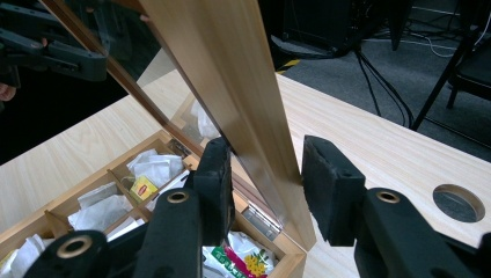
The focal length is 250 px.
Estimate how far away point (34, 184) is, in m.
0.387
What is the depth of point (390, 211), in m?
0.062
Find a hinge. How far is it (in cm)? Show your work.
Location: (253, 213)
Edge pixels: (247, 208), (276, 235)
Span in the image = sqrt((276 - 247)^2 + (235 - 208)^2) = 40 px
Real span: about 3.5 cm
Depth = focal length * real span / span in the image = 250 * 3.5 / 40 = 21.9 cm
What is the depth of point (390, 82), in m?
1.443
